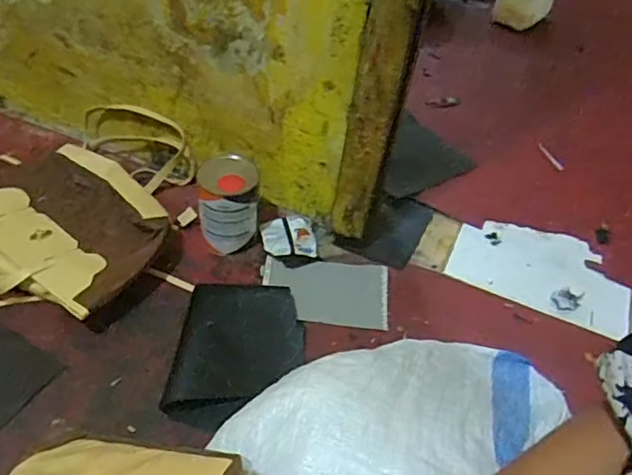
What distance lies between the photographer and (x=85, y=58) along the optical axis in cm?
102.9

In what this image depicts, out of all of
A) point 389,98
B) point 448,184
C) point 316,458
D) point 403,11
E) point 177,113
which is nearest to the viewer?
point 316,458

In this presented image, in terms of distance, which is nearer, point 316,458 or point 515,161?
point 316,458

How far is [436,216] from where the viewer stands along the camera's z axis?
111.0 centimetres

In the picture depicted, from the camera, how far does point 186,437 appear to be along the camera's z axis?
736mm

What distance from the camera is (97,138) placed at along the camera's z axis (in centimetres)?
116.1

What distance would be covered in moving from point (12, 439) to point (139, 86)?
0.62 metres

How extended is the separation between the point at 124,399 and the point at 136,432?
0.05 meters

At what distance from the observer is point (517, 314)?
0.96m

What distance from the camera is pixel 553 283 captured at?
40.32 inches

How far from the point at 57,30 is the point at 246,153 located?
0.41m

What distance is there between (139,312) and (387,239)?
47.8 cm

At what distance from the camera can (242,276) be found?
37.22 inches

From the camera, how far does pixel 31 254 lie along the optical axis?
35.45 inches

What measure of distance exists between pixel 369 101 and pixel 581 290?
53.3 centimetres

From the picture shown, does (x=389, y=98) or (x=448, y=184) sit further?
(x=448, y=184)

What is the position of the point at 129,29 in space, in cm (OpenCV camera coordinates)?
(-31.3, -34.8, 93.4)

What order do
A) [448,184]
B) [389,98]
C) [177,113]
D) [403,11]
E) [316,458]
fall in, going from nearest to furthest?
1. [316,458]
2. [403,11]
3. [389,98]
4. [177,113]
5. [448,184]

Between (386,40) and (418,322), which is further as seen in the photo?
(418,322)

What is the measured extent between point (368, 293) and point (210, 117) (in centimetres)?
41.9

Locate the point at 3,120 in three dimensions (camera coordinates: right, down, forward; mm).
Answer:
(-680, -255, 1199)

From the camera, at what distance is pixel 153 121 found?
105.4 cm

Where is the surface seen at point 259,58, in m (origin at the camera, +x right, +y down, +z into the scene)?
(-0.089, -0.279, 0.880)
